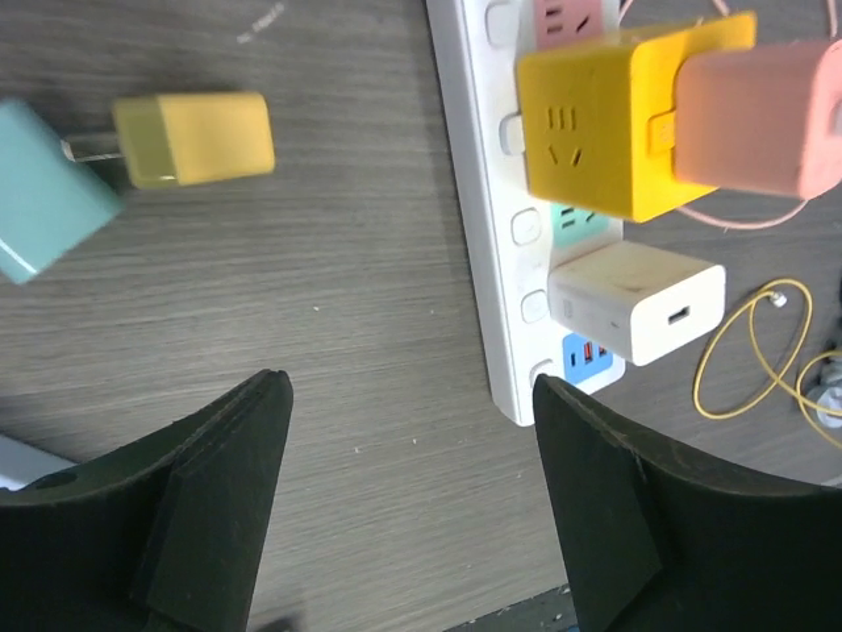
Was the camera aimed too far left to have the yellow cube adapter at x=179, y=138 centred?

No

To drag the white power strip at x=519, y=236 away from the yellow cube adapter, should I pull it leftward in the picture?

No

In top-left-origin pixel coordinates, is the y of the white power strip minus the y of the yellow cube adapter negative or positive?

Positive

